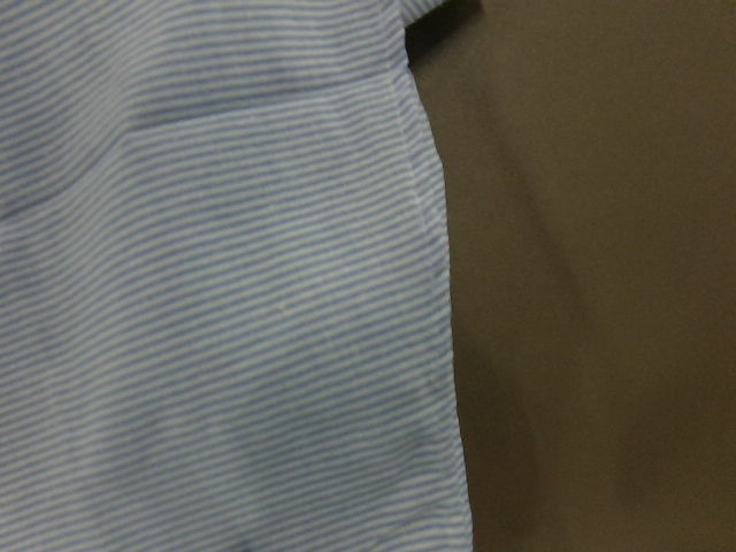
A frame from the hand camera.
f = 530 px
Give me the range from the camera to pixel (507,455). [cm] Digits only. Answer: 15.9
Which of the two, pixel (251,482) or pixel (568,442), is further from the camera? Answer: pixel (568,442)
How far off is pixel (644,522) from whoever took this picture (cm)? Digits only. Answer: 15.7
Can you tell how far pixel (148,508) is from the camera (cm)? Digits only. Answer: 13.6
Using depth, how far is pixel (507,455) from pixel (307,27) (cm)? Digits only. Answer: 13.6
Where along the depth axis is pixel (462,244), counting from the camera (cm)? Digits only. Answer: 16.4
What's the camera depth reading for pixel (307,27) (cm)? Digits only. Answer: 14.7
